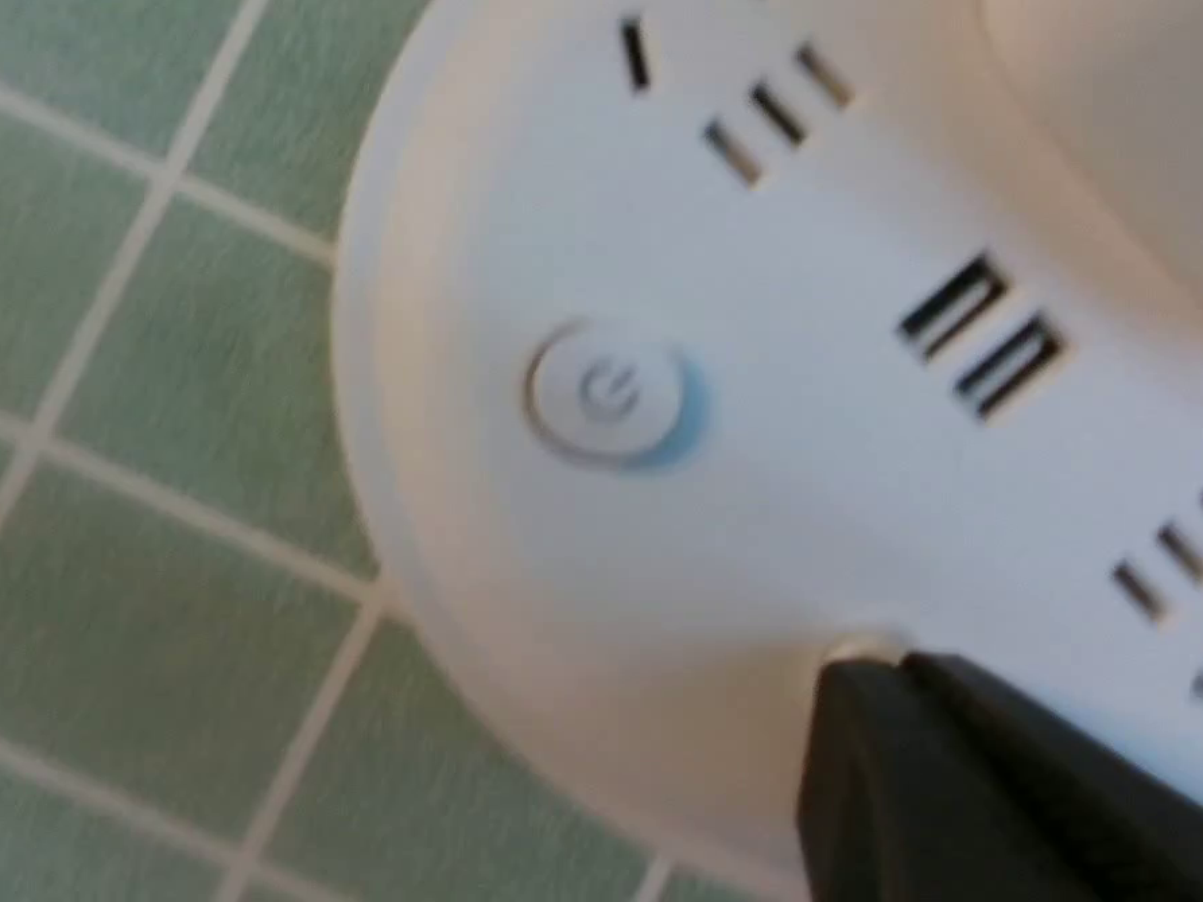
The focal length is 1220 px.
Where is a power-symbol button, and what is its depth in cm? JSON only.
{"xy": [608, 393], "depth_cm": 12.4}
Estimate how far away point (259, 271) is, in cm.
15.4
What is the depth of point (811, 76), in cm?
12.5
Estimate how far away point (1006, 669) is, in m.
0.13
